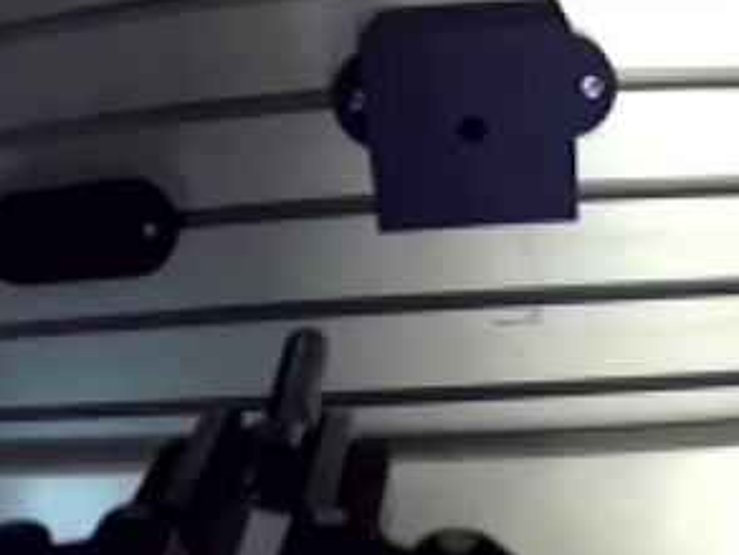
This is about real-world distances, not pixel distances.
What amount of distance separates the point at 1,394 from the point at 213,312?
0.14m

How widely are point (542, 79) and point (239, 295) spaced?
19.1 cm

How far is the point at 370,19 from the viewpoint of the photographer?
399mm

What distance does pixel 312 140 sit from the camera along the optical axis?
42.5cm

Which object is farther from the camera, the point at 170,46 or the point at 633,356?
the point at 633,356

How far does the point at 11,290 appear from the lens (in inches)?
18.53

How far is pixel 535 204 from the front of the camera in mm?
352

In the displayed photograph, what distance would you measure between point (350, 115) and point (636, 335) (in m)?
0.17

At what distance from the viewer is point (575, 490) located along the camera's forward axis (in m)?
0.47

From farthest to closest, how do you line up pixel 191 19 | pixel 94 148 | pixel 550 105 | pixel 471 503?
pixel 471 503 → pixel 94 148 → pixel 191 19 → pixel 550 105

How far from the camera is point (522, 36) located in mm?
328

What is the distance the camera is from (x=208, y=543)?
0.15 metres

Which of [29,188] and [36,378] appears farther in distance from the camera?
[36,378]

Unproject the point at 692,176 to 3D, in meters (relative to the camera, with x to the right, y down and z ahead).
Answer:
(0.141, -0.046, 0.411)

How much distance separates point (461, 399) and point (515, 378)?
1.14 inches

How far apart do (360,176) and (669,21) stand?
0.15 m

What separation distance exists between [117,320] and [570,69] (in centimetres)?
26.1

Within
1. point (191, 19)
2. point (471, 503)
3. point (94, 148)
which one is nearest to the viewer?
point (191, 19)

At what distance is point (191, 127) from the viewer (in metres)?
0.43

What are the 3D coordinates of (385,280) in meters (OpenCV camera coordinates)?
(0.008, 0.001, 0.448)

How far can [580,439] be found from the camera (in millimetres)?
469

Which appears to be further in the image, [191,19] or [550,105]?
[191,19]

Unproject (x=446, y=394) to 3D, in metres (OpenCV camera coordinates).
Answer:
(0.038, 0.057, 0.475)
